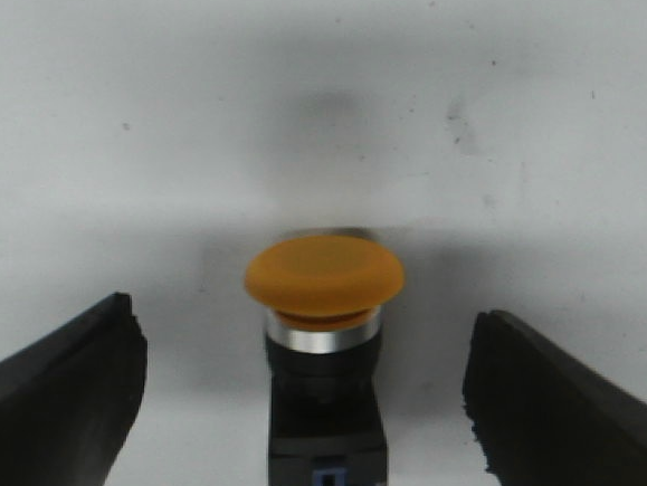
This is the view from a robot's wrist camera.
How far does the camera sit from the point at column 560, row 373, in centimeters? ~8.7 cm.
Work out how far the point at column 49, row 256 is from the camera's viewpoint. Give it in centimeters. ~15.2 cm.
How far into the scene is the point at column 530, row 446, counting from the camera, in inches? ~3.7 in.
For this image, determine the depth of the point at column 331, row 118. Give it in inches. ~5.9 in.
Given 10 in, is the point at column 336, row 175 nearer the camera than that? Yes.
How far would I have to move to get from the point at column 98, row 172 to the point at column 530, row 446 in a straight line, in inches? ~4.8 in.
